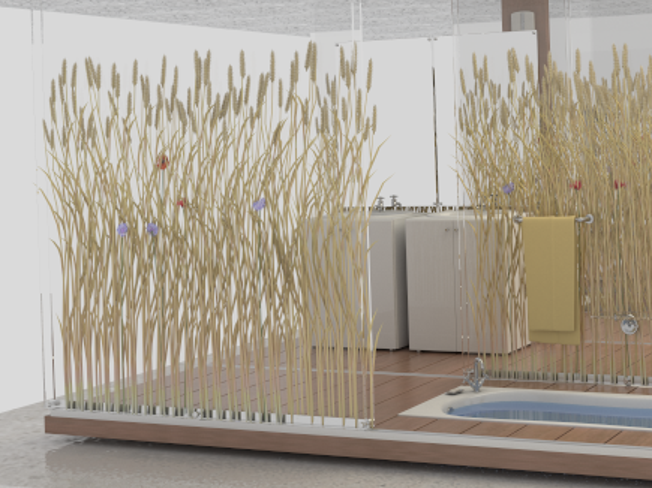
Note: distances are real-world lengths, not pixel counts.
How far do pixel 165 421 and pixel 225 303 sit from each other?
682 millimetres

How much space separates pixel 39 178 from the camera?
6.77 metres

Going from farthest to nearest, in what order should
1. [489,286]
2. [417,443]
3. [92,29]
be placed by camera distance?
[489,286] → [92,29] → [417,443]

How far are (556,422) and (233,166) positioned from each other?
6.13 feet

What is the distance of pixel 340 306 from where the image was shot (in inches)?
235

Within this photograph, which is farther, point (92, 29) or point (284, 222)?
point (92, 29)

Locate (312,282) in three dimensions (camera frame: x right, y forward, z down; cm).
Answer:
(-6, 602, 17)

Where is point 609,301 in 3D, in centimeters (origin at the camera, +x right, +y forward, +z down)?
(142, 662, 30)

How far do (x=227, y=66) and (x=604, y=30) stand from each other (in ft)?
6.19

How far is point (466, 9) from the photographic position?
687cm

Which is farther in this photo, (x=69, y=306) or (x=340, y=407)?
(x=69, y=306)

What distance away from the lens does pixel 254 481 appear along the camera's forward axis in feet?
19.4

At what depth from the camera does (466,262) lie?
23.0 ft

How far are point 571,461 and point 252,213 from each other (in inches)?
71.9

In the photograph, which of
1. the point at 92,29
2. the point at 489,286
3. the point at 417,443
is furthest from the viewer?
the point at 489,286

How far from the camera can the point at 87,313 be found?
668 centimetres

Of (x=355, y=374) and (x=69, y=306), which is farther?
(x=69, y=306)

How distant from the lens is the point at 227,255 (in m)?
6.25

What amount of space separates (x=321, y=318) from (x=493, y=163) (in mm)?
1438

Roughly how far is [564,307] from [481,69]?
1.31m

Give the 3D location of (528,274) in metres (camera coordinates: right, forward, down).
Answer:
(1.03, 6.74, 0.16)

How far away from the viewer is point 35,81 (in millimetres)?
6735

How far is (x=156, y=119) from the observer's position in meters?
6.39
